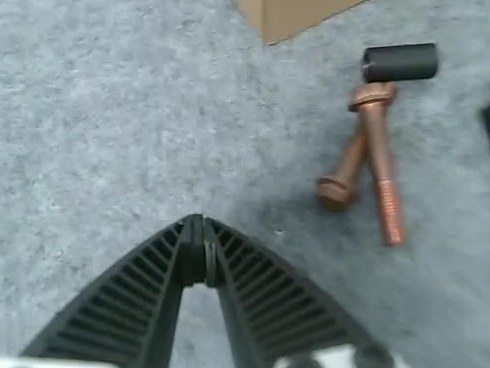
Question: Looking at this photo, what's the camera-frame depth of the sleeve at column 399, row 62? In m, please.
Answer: About 0.222 metres from the camera.

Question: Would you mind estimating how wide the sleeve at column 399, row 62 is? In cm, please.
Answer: My estimate is 1.8 centimetres.

